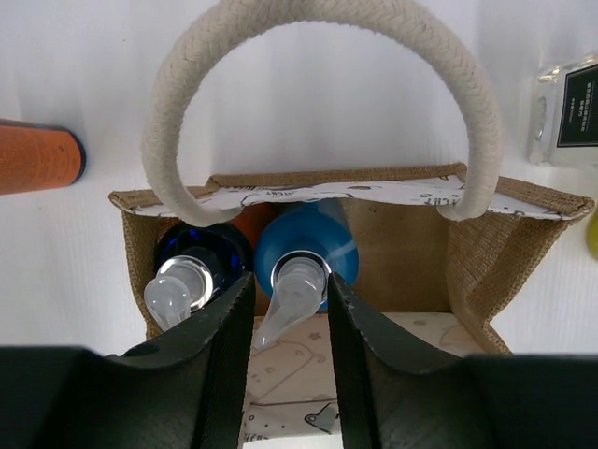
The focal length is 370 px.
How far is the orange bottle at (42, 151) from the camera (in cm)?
28.9
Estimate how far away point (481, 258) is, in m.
0.208
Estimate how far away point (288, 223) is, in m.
0.188
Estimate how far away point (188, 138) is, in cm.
32.1
